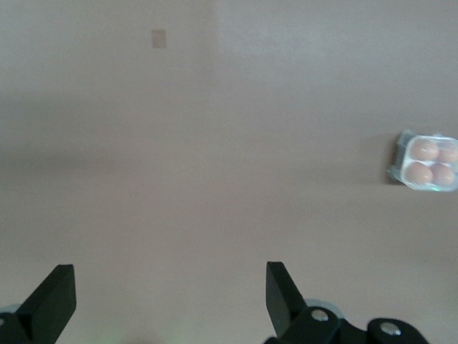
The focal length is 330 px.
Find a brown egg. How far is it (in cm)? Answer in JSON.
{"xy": [444, 175], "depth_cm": 60.2}
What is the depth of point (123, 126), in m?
0.578
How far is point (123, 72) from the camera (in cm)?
55.6
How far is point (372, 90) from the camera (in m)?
0.603
